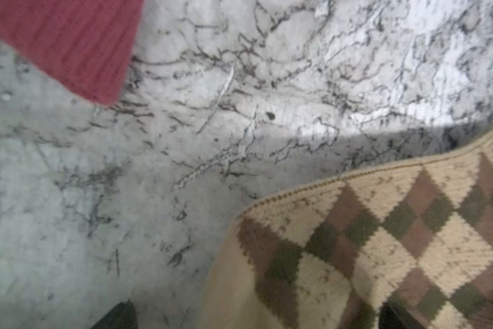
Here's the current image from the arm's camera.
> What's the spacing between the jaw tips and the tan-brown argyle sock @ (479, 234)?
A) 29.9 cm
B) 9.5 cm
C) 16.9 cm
B)
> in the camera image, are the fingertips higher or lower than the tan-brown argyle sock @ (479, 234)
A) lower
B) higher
A)
